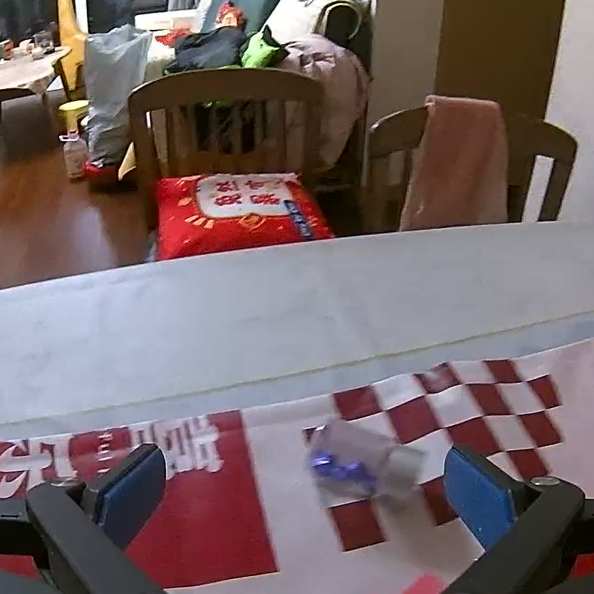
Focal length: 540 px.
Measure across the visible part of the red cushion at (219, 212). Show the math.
Real size ≈ 32.3 cm
Edges: (158, 219), (315, 203)
Size in the image = sqrt((315 - 158)^2 + (219 - 203)^2) = 158 px
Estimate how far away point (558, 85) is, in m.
1.009
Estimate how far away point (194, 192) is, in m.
1.065
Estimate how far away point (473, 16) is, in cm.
181.8
